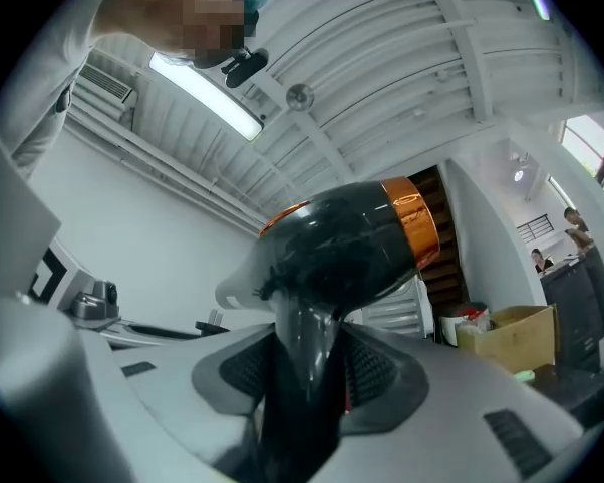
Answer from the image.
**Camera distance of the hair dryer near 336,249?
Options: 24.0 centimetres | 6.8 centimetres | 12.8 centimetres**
6.8 centimetres

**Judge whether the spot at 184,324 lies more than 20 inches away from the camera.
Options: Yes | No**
Yes

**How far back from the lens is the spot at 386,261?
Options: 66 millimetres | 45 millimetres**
66 millimetres

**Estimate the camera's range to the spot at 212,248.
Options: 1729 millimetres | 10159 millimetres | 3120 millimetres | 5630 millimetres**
1729 millimetres

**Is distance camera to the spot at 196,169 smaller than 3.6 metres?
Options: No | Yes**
Yes

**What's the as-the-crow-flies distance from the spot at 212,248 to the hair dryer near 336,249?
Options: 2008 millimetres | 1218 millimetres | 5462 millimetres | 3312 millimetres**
2008 millimetres

